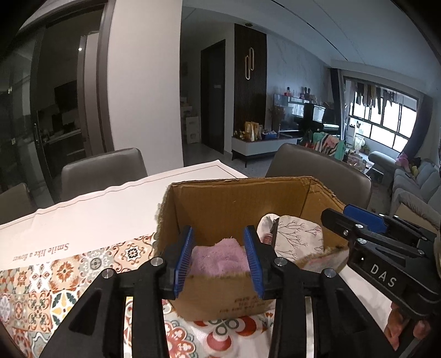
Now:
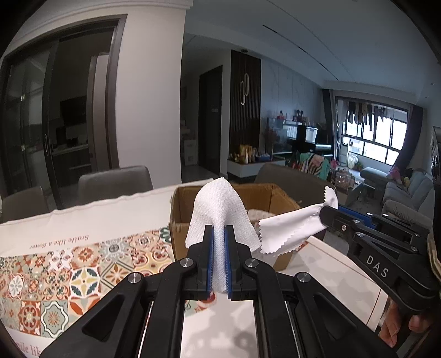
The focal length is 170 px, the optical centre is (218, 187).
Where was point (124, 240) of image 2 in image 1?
[108, 251]
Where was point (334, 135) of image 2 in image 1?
[342, 115]
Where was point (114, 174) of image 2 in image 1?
[101, 161]
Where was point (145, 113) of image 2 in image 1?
[141, 90]
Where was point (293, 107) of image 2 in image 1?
[300, 84]
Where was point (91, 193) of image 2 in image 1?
[75, 186]
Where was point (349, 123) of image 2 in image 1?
[356, 104]
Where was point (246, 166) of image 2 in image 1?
[252, 144]
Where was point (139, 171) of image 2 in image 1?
[130, 155]
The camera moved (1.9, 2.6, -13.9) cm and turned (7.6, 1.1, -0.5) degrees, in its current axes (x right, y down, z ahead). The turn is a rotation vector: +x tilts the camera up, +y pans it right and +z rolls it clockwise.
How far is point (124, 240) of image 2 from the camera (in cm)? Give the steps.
Same point in image 1: (108, 251)
Lens distortion: too large to triangulate
Depth ≈ 40.2 cm
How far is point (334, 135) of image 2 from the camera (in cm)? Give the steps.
Same point in image 1: (342, 115)
Lens distortion: too large to triangulate
Depth ≈ 374.5 cm
